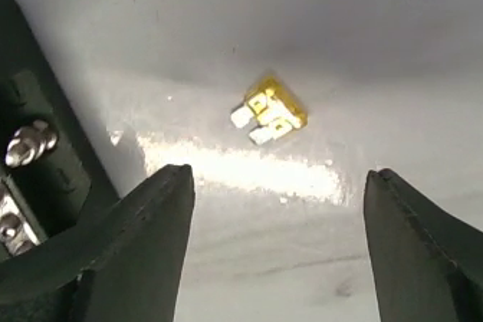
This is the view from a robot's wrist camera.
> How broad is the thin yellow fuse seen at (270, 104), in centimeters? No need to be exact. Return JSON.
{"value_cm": 2}
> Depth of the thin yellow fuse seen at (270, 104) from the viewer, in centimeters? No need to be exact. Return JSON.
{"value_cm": 18}
